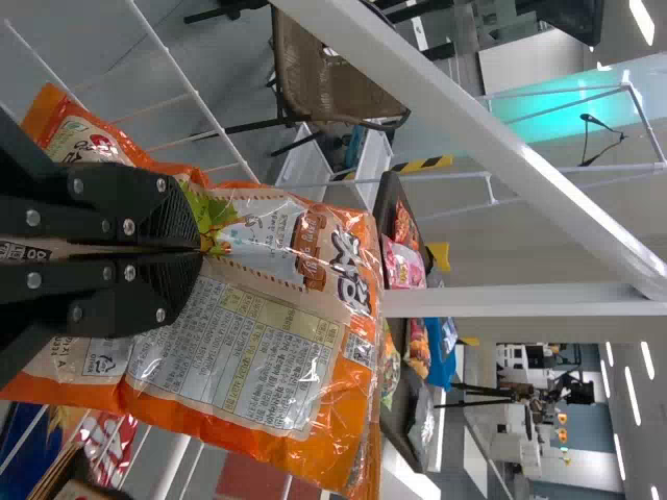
deeper of point <400, 217> and point <267, 140>	point <267, 140>
viewer distance to point <500, 325> (meters)	2.1
depth at point <525, 169> (meters)	0.2
point <632, 121> camera distance (meters)	1.6
